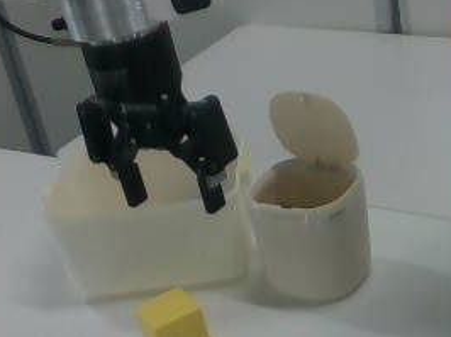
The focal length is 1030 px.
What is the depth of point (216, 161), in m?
0.865
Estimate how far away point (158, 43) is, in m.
0.841
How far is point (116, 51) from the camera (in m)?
0.827
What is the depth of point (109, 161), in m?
0.930
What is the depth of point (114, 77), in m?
0.838
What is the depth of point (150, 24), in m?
0.824
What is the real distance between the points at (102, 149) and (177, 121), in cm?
10.5
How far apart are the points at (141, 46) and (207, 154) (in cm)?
10.3
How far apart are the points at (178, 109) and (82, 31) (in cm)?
10.0
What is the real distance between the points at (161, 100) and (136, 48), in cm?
5.2
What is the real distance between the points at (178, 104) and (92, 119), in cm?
9.4
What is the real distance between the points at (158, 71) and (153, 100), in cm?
2.9
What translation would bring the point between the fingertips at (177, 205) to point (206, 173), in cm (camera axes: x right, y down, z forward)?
3.4, -2.4, -5.6
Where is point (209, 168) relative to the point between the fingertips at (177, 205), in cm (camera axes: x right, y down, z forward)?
3.7, -2.9, -5.4
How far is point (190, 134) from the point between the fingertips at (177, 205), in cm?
7.3
